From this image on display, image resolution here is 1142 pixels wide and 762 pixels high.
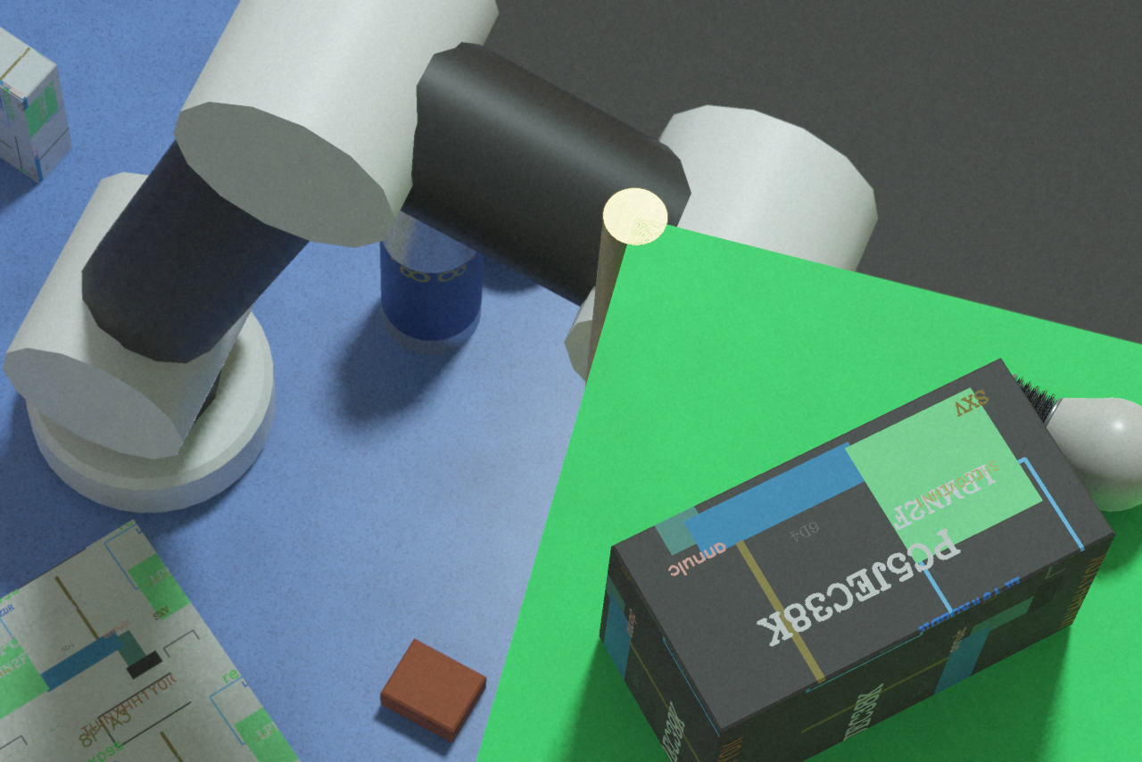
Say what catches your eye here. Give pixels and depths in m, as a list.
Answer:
- bulb [1096,443]: 1.012 m
- block [433,691]: 1.541 m

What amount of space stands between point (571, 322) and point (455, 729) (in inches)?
8.78

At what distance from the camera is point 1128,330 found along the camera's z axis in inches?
102.21

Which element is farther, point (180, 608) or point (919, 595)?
point (180, 608)

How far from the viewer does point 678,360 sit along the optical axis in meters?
1.054

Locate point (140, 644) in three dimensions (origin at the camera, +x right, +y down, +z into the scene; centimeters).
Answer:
(-19.7, 12.1, 154.0)

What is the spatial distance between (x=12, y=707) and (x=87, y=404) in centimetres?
14.2

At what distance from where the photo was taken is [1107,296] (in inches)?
102.68

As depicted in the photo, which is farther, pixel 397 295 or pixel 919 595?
pixel 397 295

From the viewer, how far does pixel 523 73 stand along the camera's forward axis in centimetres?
125.1

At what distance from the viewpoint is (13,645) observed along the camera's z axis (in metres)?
1.537

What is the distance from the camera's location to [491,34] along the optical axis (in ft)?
8.814

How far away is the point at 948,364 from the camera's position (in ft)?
3.470

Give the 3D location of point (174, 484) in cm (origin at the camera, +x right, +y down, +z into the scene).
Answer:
(-18.4, 4.8, 156.4)

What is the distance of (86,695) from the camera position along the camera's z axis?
1.528 metres

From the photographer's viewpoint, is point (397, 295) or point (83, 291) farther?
point (397, 295)

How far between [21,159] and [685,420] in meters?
0.690

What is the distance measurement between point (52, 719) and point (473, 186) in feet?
1.370
